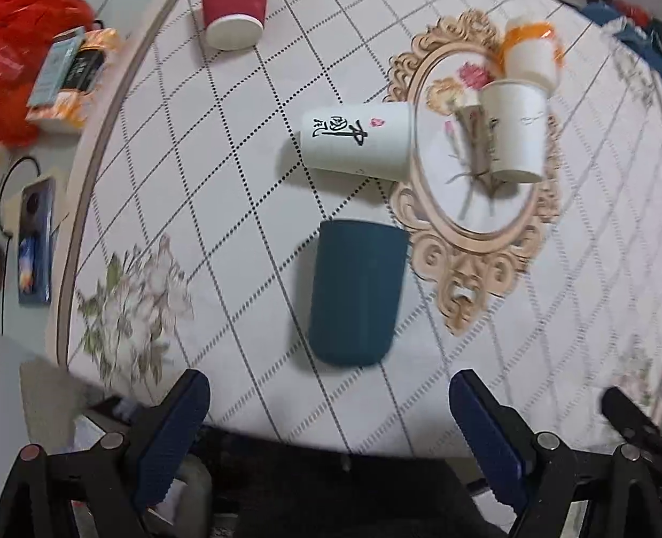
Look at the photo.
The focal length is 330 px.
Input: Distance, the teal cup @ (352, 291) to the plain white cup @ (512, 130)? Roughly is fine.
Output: Roughly 20 centimeters
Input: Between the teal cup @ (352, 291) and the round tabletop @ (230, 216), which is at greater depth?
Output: The round tabletop
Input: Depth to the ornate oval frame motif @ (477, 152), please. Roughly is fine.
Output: Roughly 29 centimeters
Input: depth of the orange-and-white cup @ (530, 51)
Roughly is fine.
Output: Roughly 24 centimeters
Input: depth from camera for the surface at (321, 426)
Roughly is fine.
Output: Roughly 28 centimeters
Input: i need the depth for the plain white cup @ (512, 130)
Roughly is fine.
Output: Roughly 24 centimeters
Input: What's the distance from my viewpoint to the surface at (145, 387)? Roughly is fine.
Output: Roughly 28 centimeters
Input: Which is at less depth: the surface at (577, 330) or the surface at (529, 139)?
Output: The surface at (529, 139)
